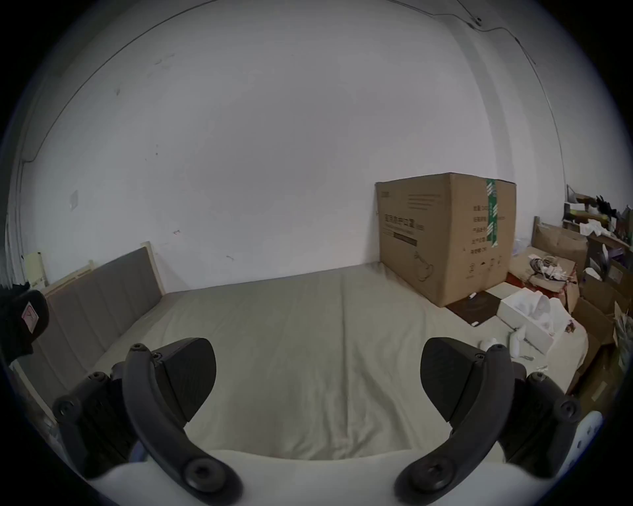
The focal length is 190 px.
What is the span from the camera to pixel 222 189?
93.4cm

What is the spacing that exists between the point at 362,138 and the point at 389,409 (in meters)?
1.219

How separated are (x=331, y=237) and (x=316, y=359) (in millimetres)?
744

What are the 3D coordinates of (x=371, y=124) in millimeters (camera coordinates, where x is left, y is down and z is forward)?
(-330, -779, 933)

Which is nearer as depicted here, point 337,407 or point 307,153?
point 337,407

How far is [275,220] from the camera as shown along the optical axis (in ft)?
3.365

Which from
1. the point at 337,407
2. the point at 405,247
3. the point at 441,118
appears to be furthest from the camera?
the point at 441,118

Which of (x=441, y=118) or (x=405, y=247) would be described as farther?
(x=441, y=118)

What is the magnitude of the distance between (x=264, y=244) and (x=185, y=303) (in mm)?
572

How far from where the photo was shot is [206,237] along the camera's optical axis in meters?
0.989

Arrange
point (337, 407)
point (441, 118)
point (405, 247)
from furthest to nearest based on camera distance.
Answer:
point (441, 118) > point (405, 247) > point (337, 407)

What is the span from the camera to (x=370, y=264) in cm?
112.1

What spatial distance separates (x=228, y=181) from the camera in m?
0.927

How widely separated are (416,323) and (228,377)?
23.85 inches

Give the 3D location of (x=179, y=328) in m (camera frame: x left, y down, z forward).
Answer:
(0.588, 0.325, 0.623)

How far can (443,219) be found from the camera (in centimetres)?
54.7

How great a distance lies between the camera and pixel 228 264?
41.42 inches

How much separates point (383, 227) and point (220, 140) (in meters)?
1.082

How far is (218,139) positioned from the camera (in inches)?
33.37

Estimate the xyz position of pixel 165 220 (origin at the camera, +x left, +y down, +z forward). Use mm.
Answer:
(938, -203, 914)

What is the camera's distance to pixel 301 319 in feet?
2.190

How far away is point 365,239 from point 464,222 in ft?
2.136

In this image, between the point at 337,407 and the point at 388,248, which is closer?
the point at 337,407
